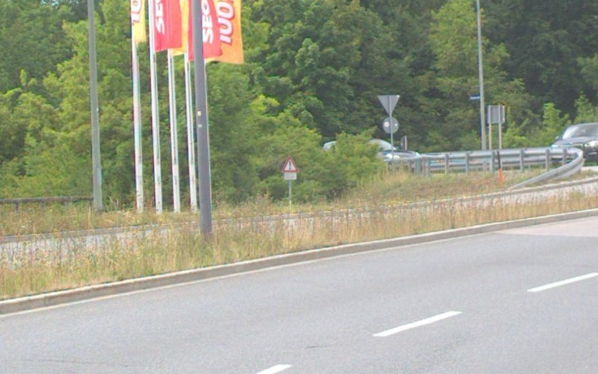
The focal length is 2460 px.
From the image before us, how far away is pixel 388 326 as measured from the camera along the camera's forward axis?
70.9 ft

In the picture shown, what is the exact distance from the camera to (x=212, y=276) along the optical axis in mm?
27230

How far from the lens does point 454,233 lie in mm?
34577

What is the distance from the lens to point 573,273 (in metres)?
28.7

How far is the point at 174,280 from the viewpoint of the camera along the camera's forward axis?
1026 inches

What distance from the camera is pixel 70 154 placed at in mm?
74817

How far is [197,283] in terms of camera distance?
26719mm

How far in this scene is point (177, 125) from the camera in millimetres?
56322
